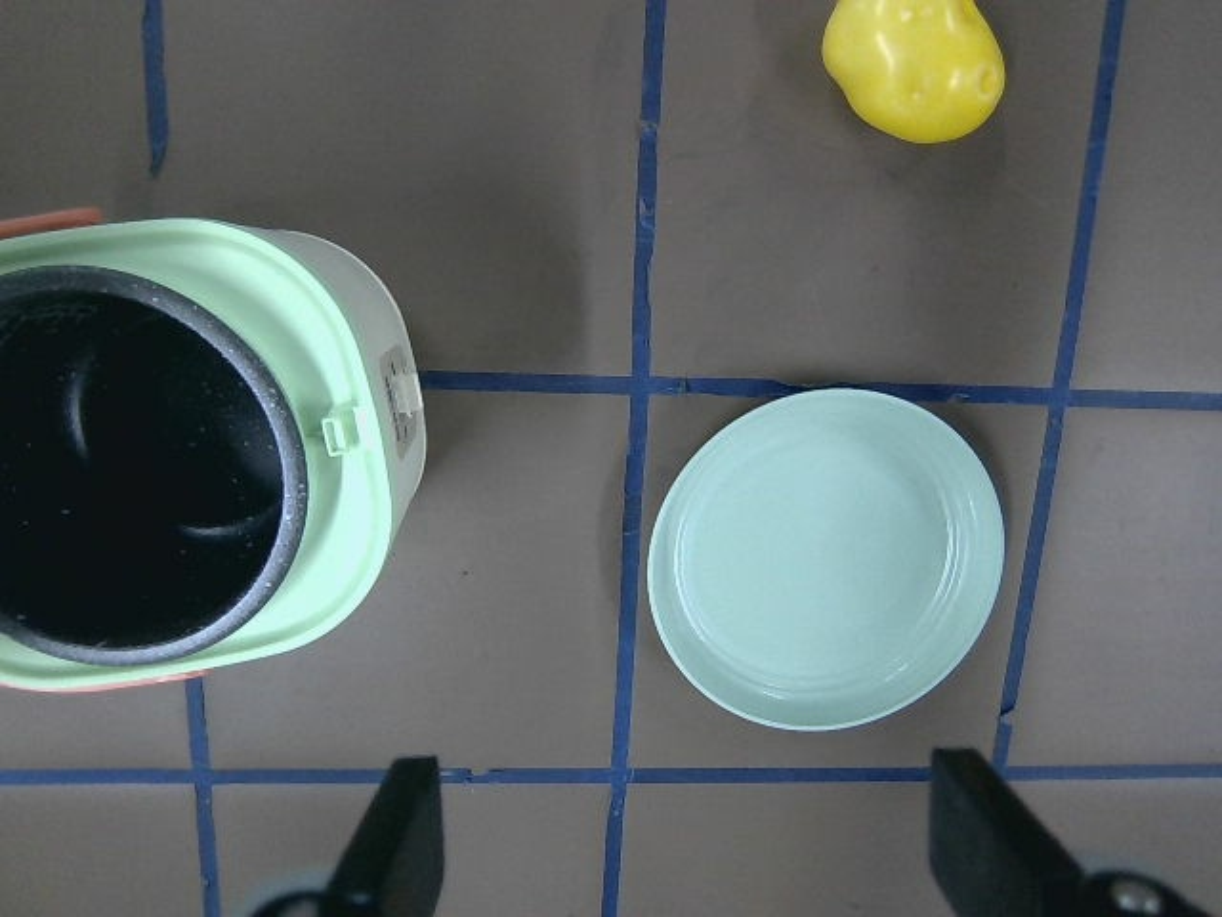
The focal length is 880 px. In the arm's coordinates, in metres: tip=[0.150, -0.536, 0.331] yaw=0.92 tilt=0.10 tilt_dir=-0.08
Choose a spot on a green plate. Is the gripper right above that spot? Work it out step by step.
Green plate: at (829, 543)
Spot straight below the gripper: (604, 455)
Offset right in the image ≈ 0.127 m
Offset up in the image ≈ -0.055 m
Image right, in the arm's axes = (cos(yaw), sin(yaw)) = (cos(0.92), sin(0.92)) = (0.606, 0.796)
Image up, in the arm's axes = (-sin(yaw), cos(yaw)) = (-0.796, 0.606)
Move = offset right × image right + offset up × image up = 0.127 × (0.606, 0.796) + (-0.055) × (-0.796, 0.606) = (0.121, 0.068) m
Goal = tip + move = (0.150, -0.536) + (0.121, 0.068) = (0.271, -0.468) m
Length of the move = √(0.121² + 0.068²) = 0.139 m
Lined up (within 0.02 m)? 0.139 ≥ 0.02, so no
